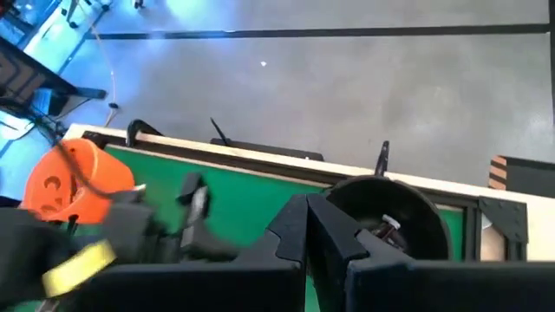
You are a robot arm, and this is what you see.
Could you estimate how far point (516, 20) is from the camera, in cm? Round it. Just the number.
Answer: 153
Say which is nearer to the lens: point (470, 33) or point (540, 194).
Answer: point (540, 194)
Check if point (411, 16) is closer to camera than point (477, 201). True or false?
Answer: False
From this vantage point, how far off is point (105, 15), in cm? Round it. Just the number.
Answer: 297
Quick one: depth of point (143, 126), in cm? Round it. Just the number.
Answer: 74
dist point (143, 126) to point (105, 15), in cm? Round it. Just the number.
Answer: 306
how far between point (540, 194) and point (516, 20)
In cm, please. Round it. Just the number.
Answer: 102
